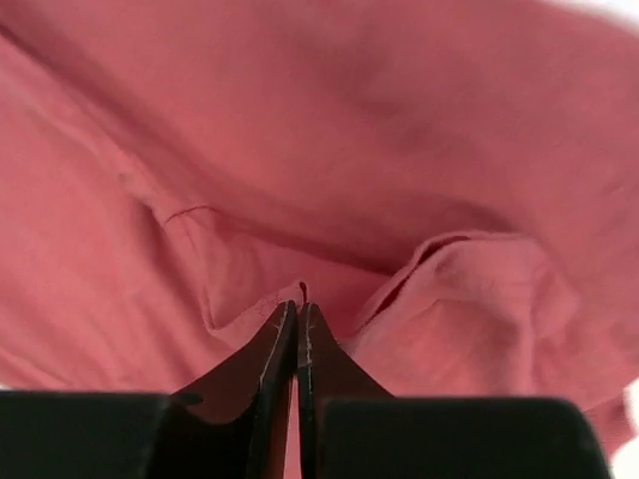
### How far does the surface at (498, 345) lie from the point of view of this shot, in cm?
Somewhere near 21.3 centimetres.

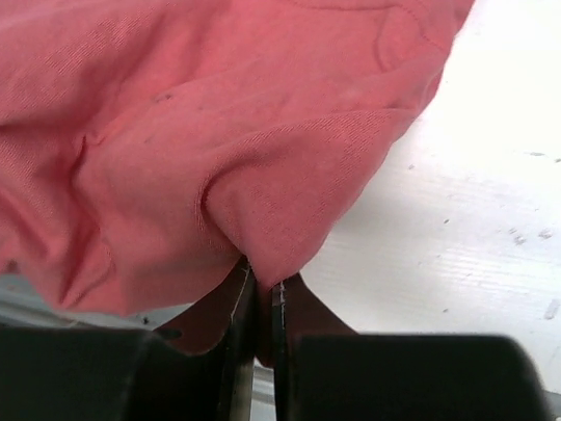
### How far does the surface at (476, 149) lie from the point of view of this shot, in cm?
Somewhere near 26.2 centimetres.

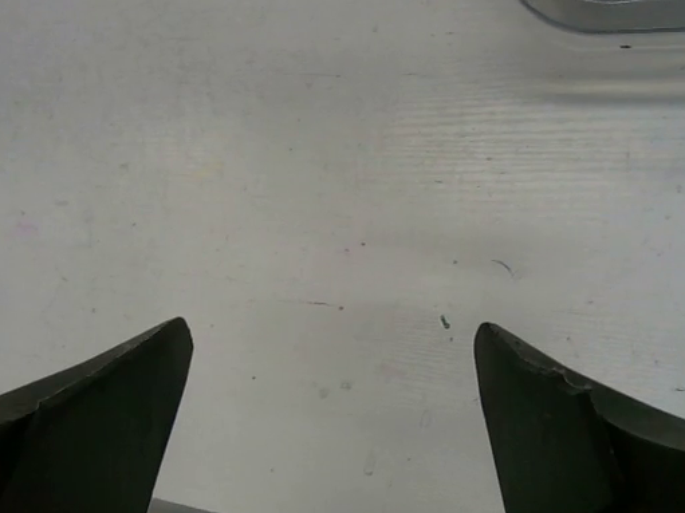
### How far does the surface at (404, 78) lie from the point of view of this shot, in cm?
Somewhere near 29.1 centimetres.

